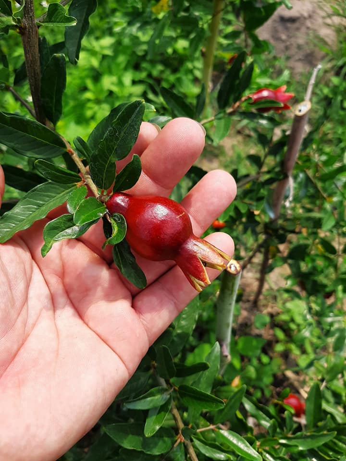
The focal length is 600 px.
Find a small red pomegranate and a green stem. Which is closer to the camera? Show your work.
Small red pomegranate: pixel (166, 235), depth: about 24.6 cm
Green stem: pixel (227, 311), depth: about 29.9 cm
Comparison: 24.6 < 29.9
Closer: small red pomegranate
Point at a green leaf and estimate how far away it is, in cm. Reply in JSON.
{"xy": [116, 144], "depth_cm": 23.3}
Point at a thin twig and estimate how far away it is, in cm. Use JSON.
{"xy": [82, 169], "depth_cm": 25.2}
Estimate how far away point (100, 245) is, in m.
0.284
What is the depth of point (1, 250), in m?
0.248
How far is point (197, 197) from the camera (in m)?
0.292
